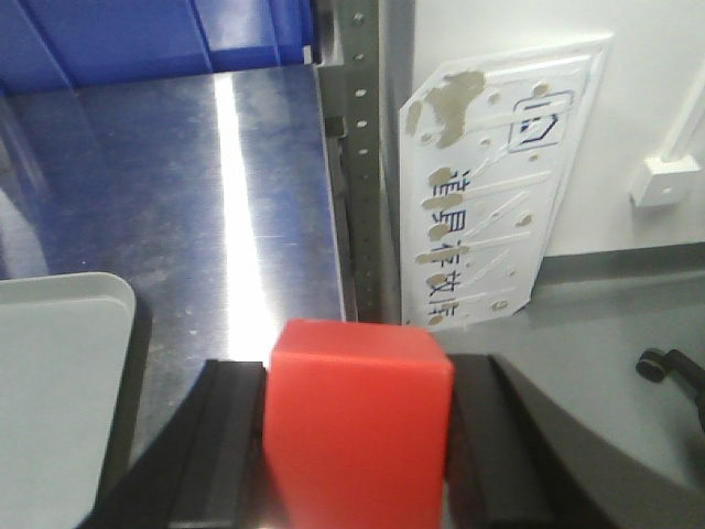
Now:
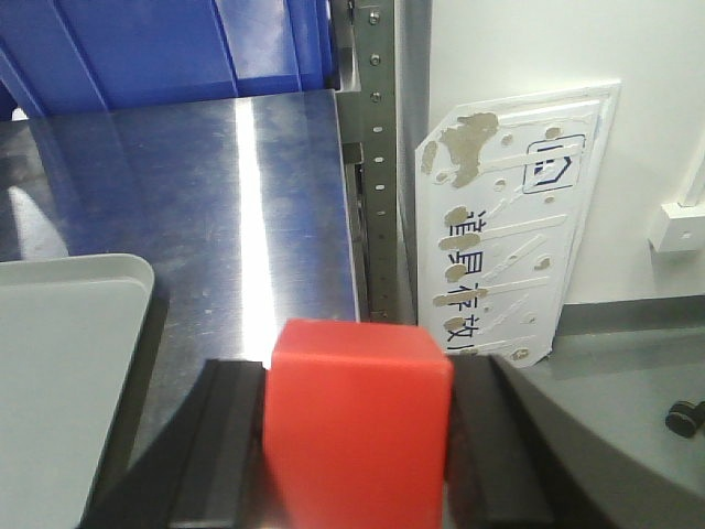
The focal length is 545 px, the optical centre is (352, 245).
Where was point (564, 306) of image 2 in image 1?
[544, 259]
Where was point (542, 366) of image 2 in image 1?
[520, 316]
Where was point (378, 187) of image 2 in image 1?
[361, 152]
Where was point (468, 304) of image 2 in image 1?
[450, 261]
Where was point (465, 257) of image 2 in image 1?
[448, 216]
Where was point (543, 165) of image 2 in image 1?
[529, 123]
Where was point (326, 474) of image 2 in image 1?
moved
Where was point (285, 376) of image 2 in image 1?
moved
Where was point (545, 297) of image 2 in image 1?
[526, 251]
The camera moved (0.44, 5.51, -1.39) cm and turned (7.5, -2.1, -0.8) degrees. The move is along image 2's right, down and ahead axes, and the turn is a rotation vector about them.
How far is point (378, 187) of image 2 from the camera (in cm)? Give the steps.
Same point in image 1: (361, 152)
Lens distortion: small
Without the rotation = (361, 152) rotated by (-7.5, 2.1, 0.8) degrees = (382, 224)
Disparity in y = 224 - 187 = 37 px
Pixels from centre = 224 - 245 = -21 px
Depth = (focal length × move down - pixels from centre × move ahead) / disparity = (545 × 5.51 - (-21) × (-1.39)) / 37 = (3002.95 - 29.19) / 37 = 2973.76 / 37 = 80.4 cm
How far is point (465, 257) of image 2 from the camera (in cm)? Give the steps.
Same point in image 1: (448, 216)
Lens distortion: small
Without the rotation = (448, 216) rotated by (-7.5, 2.1, 0.8) degrees = (469, 289)
Disparity in y = 289 - 257 = 32 px
Pixels from centre = 289 - 245 = 44 px
Depth = (focal length × move down - pixels from centre × move ahead) / disparity = (545 × 5.51 - 44 × (-1.39)) / 32 = (3002.95 - (-61.16)) / 32 = 3064.11 / 32 = 95.8 cm
